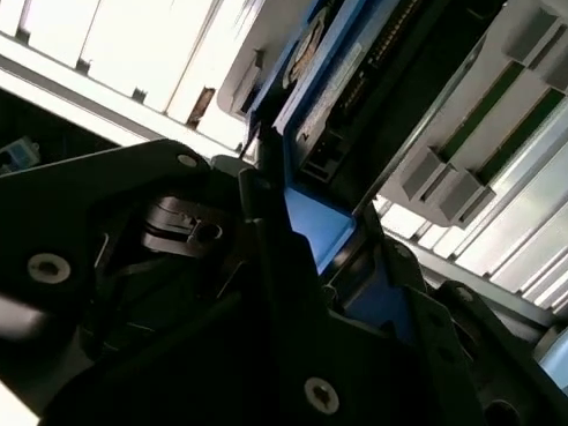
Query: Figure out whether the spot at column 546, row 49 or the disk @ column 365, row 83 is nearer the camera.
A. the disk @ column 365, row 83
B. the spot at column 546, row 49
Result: A.
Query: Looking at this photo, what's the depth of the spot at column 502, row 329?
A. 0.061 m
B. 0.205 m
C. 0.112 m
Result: C.
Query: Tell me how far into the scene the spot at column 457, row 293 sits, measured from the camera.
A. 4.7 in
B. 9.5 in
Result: A.
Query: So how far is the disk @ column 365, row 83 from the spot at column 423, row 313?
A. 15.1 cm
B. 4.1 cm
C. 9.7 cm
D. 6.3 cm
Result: D.
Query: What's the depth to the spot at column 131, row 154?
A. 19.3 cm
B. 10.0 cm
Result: B.
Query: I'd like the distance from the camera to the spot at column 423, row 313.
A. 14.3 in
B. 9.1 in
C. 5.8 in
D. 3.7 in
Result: D.
